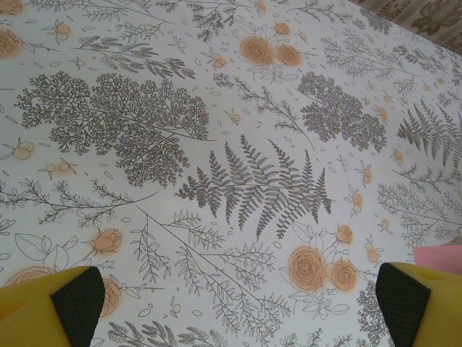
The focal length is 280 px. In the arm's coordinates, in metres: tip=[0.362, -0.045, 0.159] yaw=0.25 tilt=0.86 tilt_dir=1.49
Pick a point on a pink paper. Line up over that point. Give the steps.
Pink paper: pixel (445, 258)
Spot straight below the gripper: (175, 277)
Offset right in the image ≈ 0.306 m
Offset up in the image ≈ 0.016 m
Image right, in the arm's axes = (cos(yaw), sin(yaw)) = (cos(0.25), sin(0.25)) = (0.969, 0.247)
Image up, in the arm's axes = (-sin(yaw), cos(yaw)) = (-0.247, 0.969)
Move = offset right × image right + offset up × image up = 0.306 × (0.969, 0.247) + 0.016 × (-0.247, 0.969) = (0.293, 0.091) m
Goal = tip + move = (0.362, -0.045) + (0.293, 0.091) = (0.655, 0.046) m
Distance to move = √(0.293² + 0.091²) = 0.307 m
Lined up before the move (within 0.02 m)? 0.307 ≥ 0.02, so no
